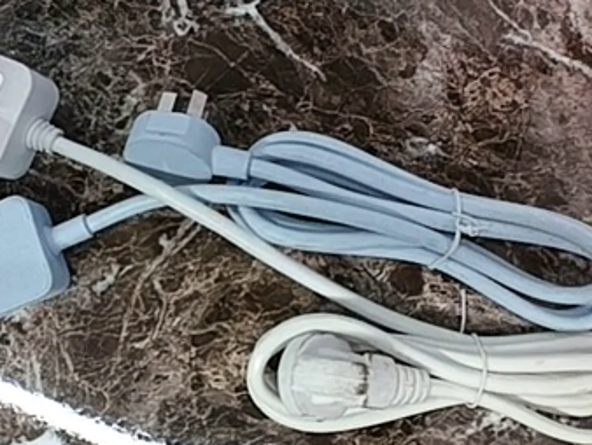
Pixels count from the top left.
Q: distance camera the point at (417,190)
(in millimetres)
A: 237 mm
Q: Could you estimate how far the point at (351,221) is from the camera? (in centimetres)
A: 23.8 cm
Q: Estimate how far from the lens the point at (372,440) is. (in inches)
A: 10.0 in
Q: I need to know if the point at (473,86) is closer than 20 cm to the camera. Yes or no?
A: no
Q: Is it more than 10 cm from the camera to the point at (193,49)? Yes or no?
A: yes
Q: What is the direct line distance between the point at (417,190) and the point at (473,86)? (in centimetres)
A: 6.1 cm
